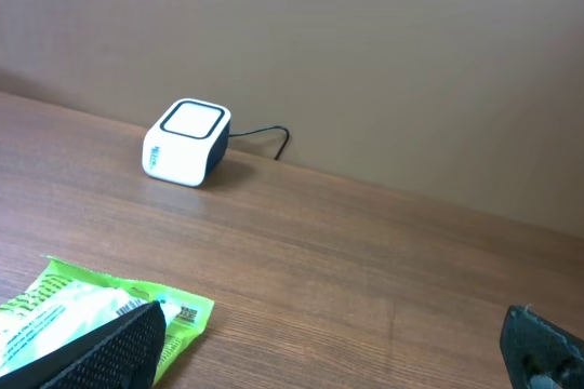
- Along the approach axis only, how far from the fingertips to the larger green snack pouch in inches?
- 4.8 in
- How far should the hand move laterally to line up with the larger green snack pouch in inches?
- 7.3 in left
